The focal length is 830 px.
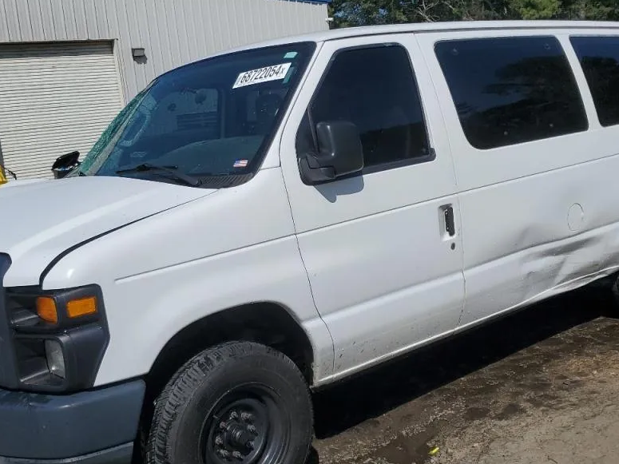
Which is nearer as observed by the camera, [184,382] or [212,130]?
[184,382]

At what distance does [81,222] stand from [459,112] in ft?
7.26

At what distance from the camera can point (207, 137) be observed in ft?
13.6

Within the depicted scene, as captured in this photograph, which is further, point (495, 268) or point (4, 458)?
point (495, 268)

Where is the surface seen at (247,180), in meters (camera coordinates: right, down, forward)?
(-0.27, -0.23, 3.68)

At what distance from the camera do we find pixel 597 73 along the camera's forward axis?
557 cm

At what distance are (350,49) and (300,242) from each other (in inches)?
42.9

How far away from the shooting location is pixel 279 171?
376 cm

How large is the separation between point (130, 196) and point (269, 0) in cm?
1464

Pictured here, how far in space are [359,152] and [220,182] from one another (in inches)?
26.0

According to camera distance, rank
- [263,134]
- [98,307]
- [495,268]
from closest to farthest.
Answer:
[98,307], [263,134], [495,268]

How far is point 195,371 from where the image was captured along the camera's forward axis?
3.44 m

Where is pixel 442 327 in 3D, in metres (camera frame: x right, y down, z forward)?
(0.72, 0.52, 4.49)

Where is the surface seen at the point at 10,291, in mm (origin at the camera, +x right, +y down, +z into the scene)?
(-1152, 228, 3181)

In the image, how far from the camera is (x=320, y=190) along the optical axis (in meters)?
3.88

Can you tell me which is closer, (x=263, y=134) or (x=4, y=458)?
(x=4, y=458)

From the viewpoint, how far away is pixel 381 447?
4511mm

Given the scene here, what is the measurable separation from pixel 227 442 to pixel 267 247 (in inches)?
34.7

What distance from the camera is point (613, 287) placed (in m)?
6.11

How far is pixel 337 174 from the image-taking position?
12.6ft

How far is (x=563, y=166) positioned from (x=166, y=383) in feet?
9.51

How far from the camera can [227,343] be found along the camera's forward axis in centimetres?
361

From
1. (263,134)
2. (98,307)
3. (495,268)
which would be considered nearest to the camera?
(98,307)
